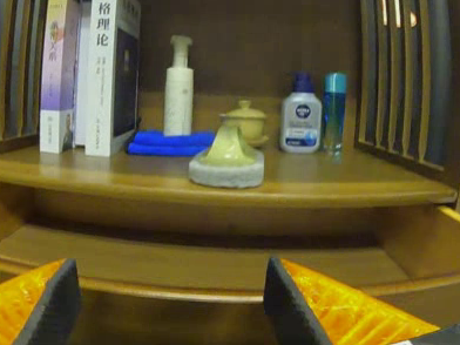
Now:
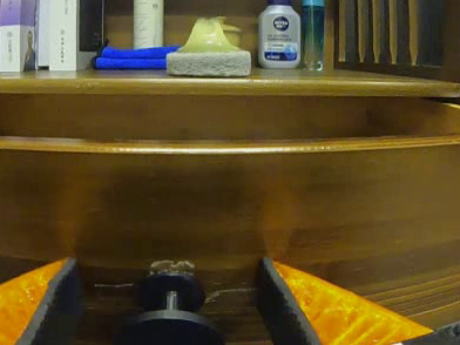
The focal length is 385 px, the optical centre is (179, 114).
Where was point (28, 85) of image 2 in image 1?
[67, 184]
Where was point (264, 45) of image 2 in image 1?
[286, 131]
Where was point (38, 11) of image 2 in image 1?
[76, 95]
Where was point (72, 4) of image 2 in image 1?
[107, 94]
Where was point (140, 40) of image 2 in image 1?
[169, 124]
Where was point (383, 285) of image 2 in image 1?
out of view
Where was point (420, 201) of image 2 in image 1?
hidden
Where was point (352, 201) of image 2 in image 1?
hidden
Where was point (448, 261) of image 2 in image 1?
out of view
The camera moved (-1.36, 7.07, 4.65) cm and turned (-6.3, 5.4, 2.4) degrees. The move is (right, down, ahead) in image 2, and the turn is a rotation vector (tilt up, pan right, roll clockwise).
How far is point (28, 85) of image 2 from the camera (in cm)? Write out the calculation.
Same point in image 1: (67, 184)
Lens distortion: too large to triangulate
Depth ≈ 30.1 cm
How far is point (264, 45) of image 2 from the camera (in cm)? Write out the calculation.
Same point in image 1: (286, 131)
Lens distortion: too large to triangulate
Depth ≈ 54.0 cm
